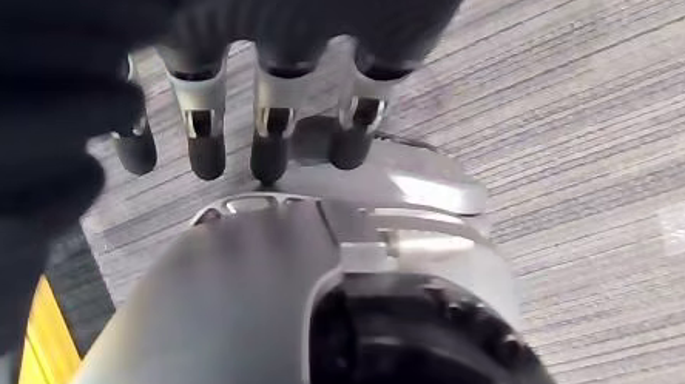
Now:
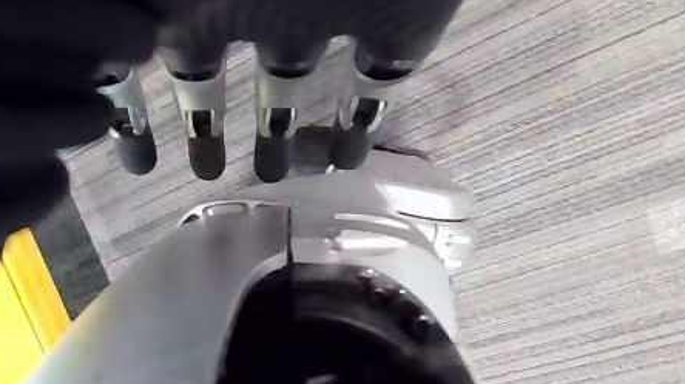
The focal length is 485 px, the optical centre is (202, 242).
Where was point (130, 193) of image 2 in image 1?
[125, 183]
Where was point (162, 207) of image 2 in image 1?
[159, 197]
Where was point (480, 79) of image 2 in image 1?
[493, 72]
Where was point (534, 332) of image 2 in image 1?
[538, 332]
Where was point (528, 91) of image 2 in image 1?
[542, 86]
